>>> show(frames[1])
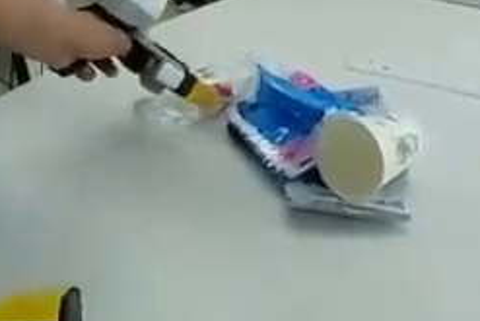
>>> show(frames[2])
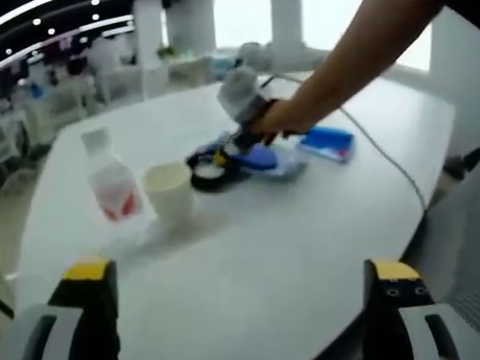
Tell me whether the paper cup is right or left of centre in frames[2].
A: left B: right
A
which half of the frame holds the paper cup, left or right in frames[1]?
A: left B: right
B
